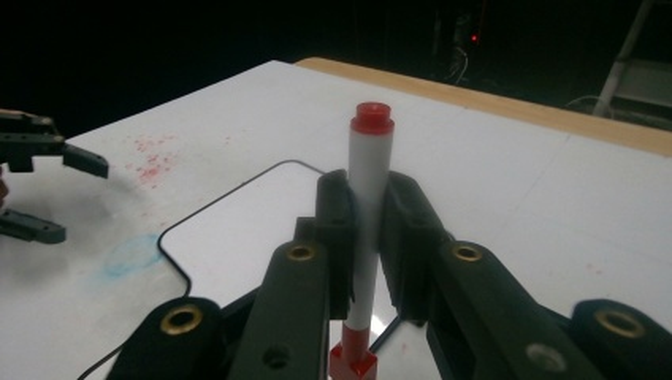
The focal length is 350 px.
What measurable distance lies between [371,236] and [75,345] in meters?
0.241

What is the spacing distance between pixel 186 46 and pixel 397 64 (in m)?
0.946

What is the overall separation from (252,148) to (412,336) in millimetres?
283

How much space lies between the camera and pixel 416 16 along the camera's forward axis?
4.890 ft

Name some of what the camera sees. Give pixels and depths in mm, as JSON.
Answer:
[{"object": "marker", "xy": [368, 171], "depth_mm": 87}]

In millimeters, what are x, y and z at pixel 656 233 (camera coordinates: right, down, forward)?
(241, 33, 256)

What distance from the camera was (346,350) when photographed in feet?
0.392

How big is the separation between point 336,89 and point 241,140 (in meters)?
0.180

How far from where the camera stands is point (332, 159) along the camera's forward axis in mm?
375

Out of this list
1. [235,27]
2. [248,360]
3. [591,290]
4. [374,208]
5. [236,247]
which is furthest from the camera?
[235,27]

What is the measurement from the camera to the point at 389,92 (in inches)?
19.63

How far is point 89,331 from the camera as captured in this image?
23.2cm

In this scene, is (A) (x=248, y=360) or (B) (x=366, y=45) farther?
(B) (x=366, y=45)

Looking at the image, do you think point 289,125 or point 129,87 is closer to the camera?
point 289,125

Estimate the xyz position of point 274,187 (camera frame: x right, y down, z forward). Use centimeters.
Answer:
(-5.9, -0.2, 33.7)

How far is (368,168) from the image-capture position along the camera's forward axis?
0.087m

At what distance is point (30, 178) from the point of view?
1.305 ft

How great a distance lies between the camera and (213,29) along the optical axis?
3.394 ft
